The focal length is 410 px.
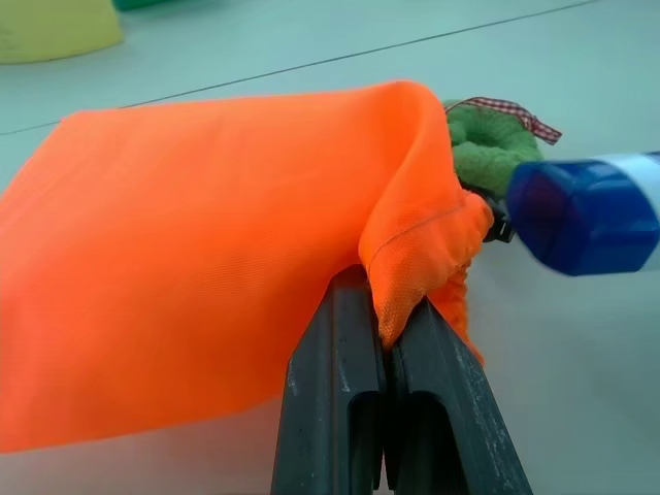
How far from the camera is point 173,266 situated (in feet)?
0.32

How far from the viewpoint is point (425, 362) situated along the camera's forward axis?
0.06 m

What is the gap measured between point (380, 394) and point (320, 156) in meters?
0.08

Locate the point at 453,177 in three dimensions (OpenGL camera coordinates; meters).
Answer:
(0.029, 0.017, -0.098)

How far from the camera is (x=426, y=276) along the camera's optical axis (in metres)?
0.07

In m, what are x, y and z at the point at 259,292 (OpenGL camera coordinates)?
(-0.016, -0.010, -0.093)

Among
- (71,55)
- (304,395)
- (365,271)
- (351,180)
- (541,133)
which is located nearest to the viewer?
(304,395)

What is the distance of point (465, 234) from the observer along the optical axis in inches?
3.49

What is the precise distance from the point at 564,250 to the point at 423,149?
0.201ft

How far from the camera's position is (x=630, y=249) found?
0.383 feet

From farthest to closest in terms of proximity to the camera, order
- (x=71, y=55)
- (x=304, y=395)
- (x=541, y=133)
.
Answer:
(x=71, y=55)
(x=541, y=133)
(x=304, y=395)

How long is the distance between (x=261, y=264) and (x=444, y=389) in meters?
0.05

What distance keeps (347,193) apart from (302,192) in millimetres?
12

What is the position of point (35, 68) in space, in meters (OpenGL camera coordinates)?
(-0.215, 0.131, -0.293)

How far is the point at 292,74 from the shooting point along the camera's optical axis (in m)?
0.29

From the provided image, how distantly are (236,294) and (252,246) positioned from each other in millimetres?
12

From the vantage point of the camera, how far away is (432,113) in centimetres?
11.2

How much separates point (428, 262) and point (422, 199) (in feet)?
0.05

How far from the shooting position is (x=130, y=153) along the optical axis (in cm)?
14.5

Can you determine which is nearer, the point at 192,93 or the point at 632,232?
the point at 632,232

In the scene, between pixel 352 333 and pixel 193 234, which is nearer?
pixel 352 333

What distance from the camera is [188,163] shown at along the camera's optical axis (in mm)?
132

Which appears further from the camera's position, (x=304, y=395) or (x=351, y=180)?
(x=351, y=180)
